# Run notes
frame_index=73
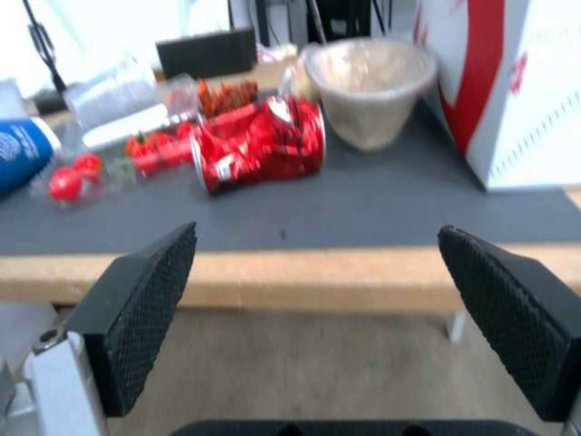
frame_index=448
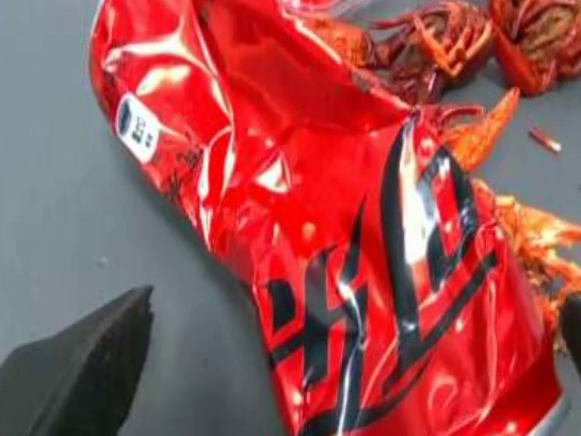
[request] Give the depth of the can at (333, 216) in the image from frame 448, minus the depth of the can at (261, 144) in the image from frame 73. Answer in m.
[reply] -0.193 m
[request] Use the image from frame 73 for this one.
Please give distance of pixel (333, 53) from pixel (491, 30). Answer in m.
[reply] roughly 0.229 m
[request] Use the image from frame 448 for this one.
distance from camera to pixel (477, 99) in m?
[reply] roughly 0.239 m
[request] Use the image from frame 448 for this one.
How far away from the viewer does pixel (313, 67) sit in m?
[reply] roughly 0.121 m
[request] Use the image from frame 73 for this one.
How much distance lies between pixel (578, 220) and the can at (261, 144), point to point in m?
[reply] roughly 0.272 m
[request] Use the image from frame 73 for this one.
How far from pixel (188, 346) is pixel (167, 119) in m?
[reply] roughly 0.889 m
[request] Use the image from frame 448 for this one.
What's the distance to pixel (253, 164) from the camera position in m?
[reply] roughly 0.129 m
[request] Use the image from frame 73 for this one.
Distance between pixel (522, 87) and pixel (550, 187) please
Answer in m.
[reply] roughly 0.080 m
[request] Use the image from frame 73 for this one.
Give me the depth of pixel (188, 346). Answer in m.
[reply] roughly 1.144 m
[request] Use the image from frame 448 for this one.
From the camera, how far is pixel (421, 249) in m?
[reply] roughly 0.102 m
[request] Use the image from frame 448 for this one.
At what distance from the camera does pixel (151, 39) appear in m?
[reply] roughly 0.139 m
